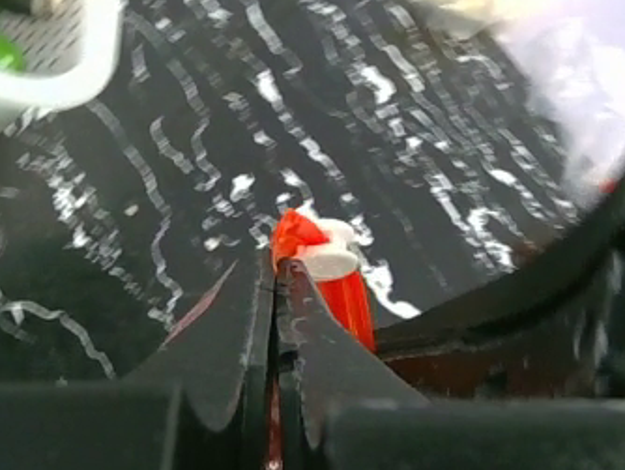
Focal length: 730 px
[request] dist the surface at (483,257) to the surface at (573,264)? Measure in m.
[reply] approximately 0.417 m
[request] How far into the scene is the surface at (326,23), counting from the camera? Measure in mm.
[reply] approximately 612 mm
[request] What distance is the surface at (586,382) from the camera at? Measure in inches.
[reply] approximately 4.8 in
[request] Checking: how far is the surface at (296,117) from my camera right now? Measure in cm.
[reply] approximately 51.8 cm
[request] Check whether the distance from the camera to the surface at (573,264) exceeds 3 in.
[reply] yes
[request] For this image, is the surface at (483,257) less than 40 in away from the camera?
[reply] yes
